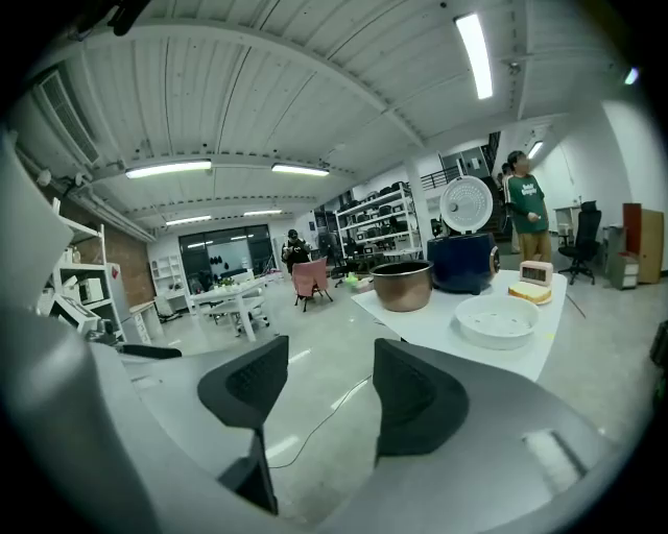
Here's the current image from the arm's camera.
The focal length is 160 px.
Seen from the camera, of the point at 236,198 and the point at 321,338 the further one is the point at 236,198.
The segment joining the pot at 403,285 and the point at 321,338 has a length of 154 cm.
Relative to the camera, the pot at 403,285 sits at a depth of 45 cm.
